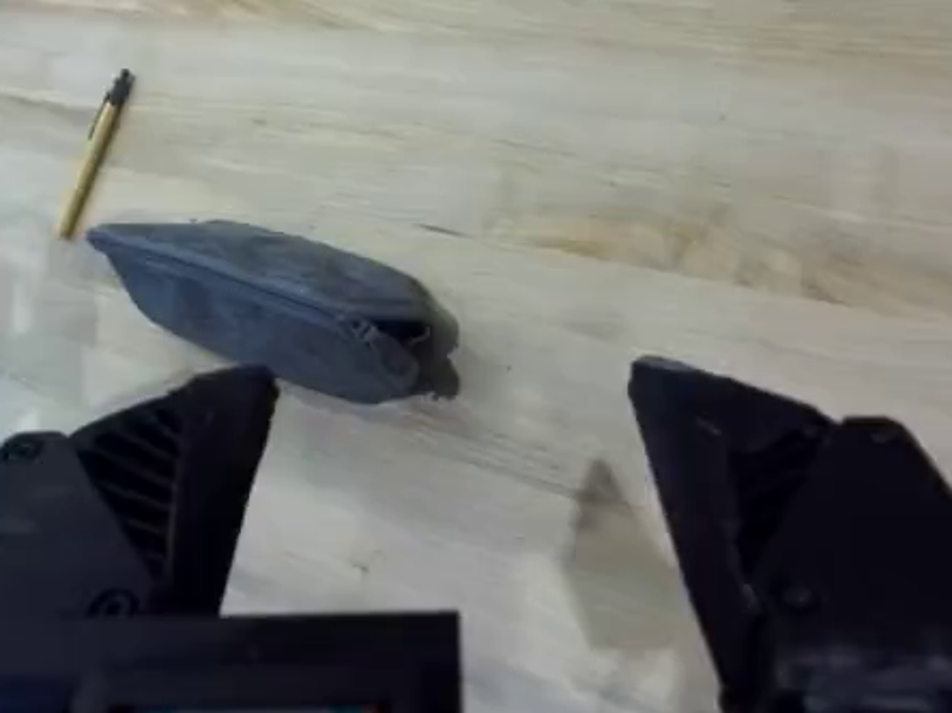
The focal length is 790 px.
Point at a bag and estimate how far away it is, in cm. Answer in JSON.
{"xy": [289, 303], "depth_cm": 42.1}
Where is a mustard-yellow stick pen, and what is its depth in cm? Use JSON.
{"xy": [106, 121], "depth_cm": 62.4}
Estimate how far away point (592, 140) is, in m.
0.479
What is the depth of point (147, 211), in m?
0.592
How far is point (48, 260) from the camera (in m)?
0.616
